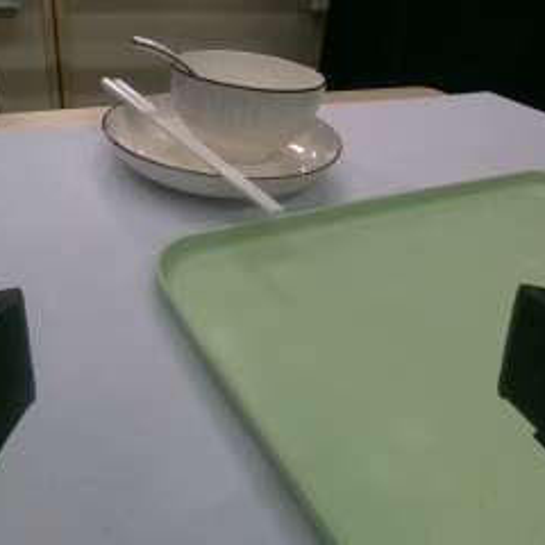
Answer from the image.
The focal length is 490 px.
What depth would a depth sensor at the camera report for the thin white chopstick in m? No need to be exact.
0.37
Quick one: depth of the plate at column 151, row 162 in m? No need to be exact.
0.31
How far does the green tray lie from the point of view of this shot in m? No need to be exact.
0.26
